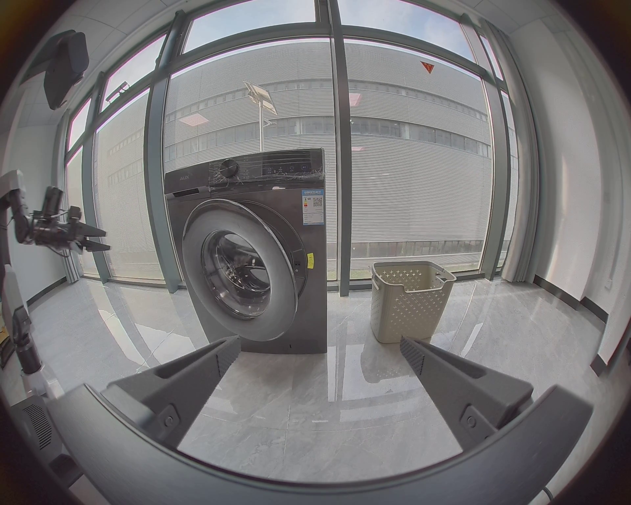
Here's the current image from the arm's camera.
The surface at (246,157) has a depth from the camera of 46.6 centimetres.
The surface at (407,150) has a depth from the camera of 97.7 centimetres.
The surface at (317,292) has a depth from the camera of 60.6 centimetres.
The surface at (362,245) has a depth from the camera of 117.4 centimetres.
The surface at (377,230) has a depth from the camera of 113.9 centimetres.
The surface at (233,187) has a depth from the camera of 48.4 centimetres.
